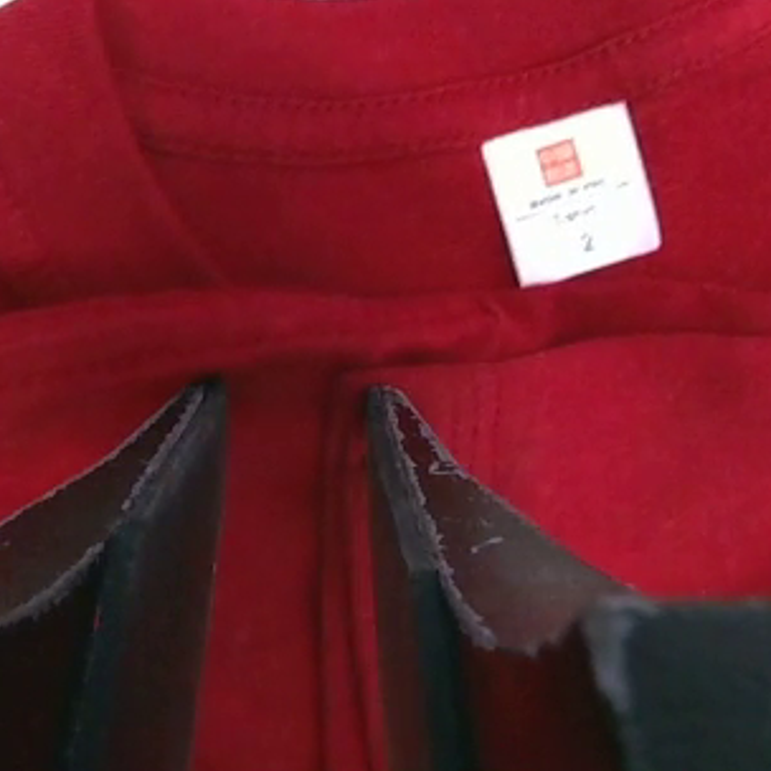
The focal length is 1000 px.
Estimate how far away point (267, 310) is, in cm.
15.2
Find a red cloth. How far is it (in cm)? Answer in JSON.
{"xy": [143, 181], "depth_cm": 14.9}
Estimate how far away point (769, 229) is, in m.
0.175
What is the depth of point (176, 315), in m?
0.147
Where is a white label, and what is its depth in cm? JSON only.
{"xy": [566, 178], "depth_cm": 16.7}
